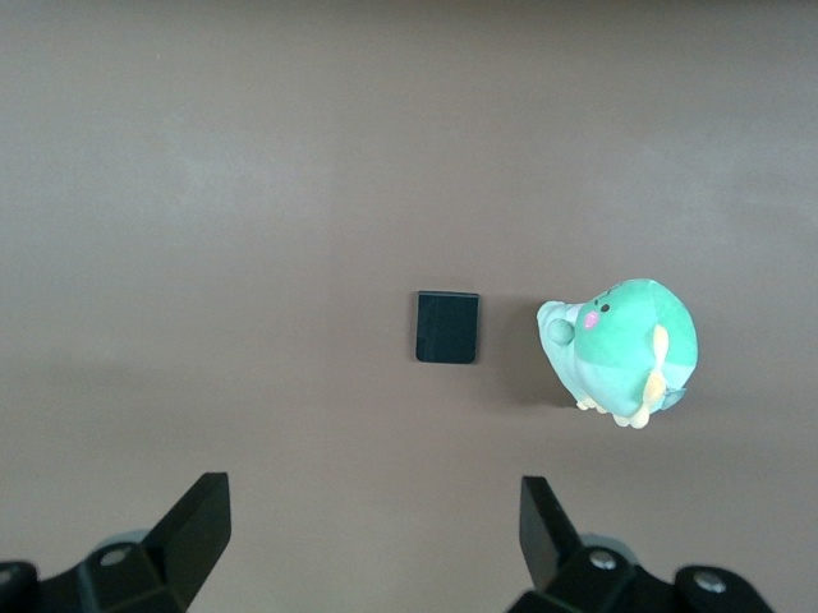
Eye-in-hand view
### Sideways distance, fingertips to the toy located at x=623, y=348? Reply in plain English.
Close to 19.2 centimeters to the right.

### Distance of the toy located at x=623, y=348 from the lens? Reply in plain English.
That's 41.9 centimeters.

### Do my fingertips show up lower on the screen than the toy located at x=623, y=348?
Yes.

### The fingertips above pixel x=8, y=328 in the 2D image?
No.

